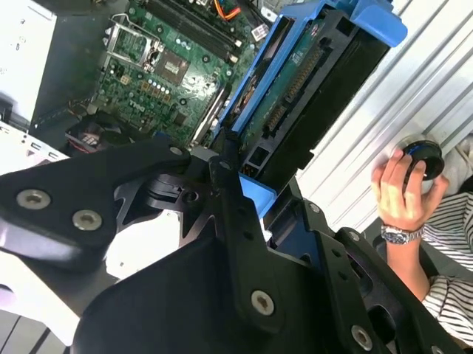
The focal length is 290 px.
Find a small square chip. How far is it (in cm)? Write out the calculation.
Position in the image: (171, 68)
Edge pixels: (159, 60), (184, 74)
Span in pixels = √((184 − 159)² + (74 − 60)²) = 29 px
Real span ≈ 4.1 cm
Distance = focal length × real span / span in pixels = 290 × 4.1 / 29 = 41.0 cm
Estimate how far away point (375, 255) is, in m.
0.110
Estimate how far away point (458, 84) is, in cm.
43.5
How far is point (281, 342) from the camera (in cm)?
6.3
